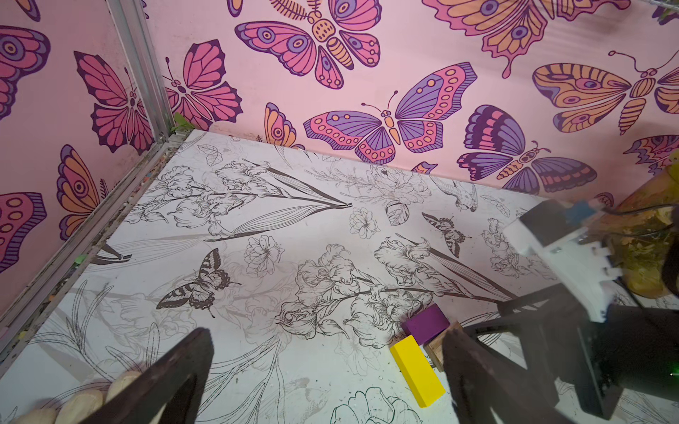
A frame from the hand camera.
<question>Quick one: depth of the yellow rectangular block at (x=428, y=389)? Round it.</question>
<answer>26 cm</answer>
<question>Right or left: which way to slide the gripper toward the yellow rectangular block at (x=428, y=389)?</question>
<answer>right</answer>
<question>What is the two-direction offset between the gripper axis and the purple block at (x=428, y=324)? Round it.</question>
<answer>13 cm right, 18 cm down</answer>
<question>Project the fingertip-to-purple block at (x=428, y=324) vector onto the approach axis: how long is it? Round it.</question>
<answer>15 cm</answer>
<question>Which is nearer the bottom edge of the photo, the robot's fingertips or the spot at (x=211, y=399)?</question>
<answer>the spot at (x=211, y=399)</answer>
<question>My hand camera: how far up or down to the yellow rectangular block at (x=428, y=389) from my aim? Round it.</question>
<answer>20 cm down</answer>
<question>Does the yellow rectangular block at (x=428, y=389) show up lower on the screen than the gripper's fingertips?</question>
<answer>yes</answer>
